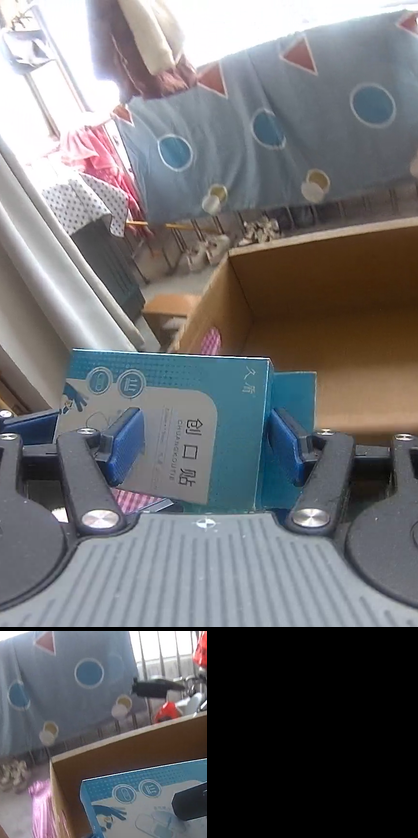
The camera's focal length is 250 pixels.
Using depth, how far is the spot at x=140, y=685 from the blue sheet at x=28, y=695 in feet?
2.7 feet.
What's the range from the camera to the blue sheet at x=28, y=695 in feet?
5.7 feet.
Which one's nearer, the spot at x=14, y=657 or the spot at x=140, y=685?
The spot at x=140, y=685.
